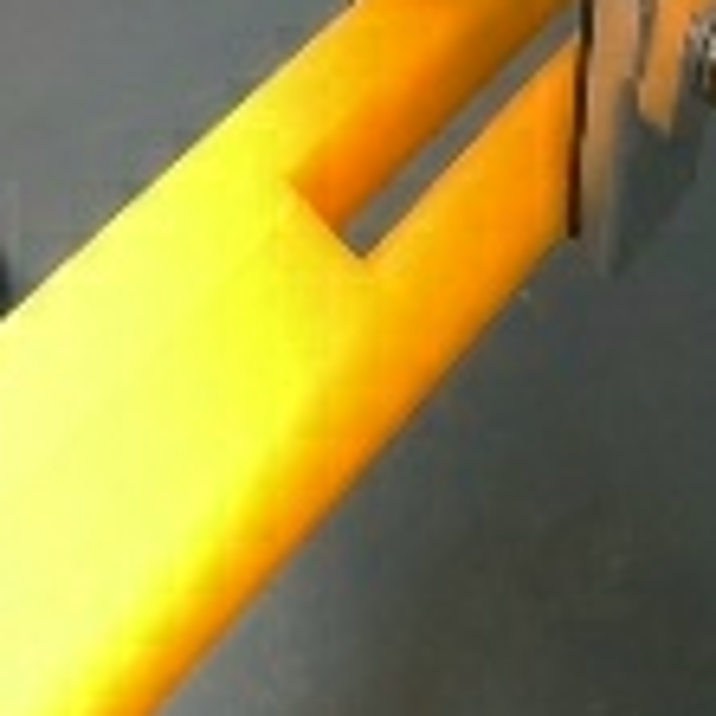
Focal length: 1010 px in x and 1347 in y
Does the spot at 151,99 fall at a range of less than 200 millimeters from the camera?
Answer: no
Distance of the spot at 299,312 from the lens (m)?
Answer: around 0.128 meters
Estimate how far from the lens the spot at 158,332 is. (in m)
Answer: around 0.127 meters
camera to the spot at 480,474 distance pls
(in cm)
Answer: around 22.2 centimeters
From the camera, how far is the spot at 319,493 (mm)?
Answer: around 124 millimeters
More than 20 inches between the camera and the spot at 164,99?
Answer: no
